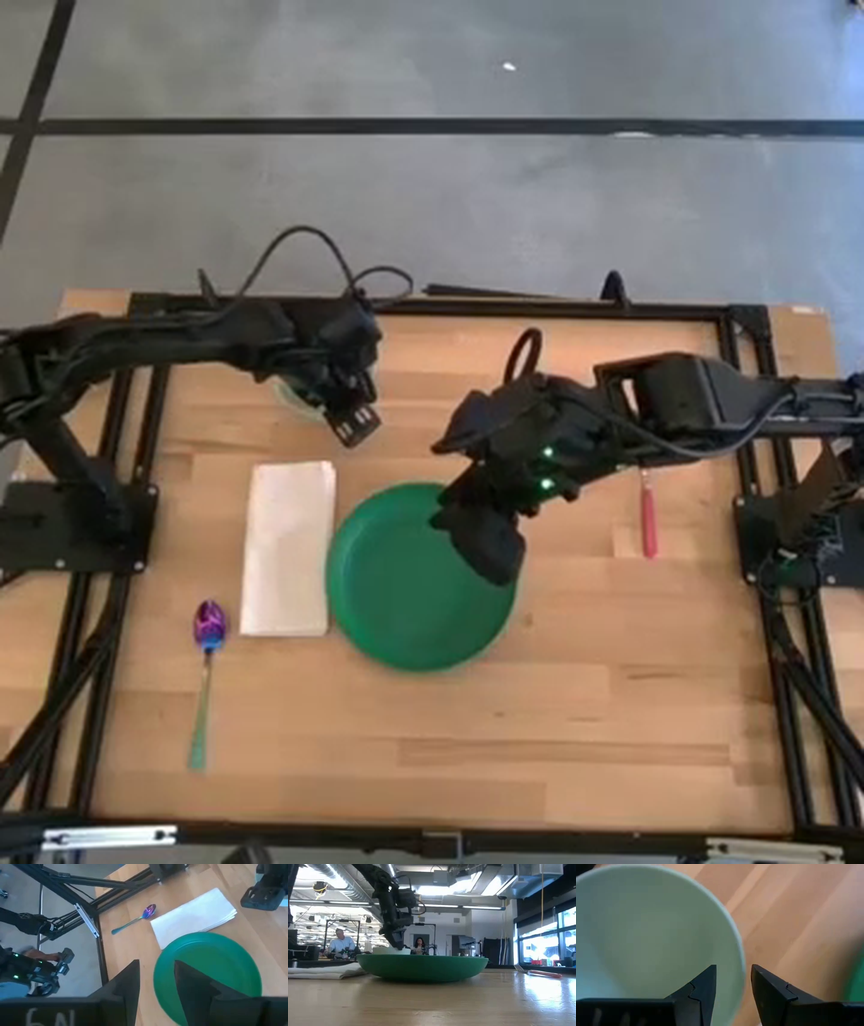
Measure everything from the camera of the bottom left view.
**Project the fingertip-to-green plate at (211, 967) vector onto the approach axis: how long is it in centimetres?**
about 25.0 cm

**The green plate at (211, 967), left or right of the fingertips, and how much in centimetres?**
right 17.2 cm

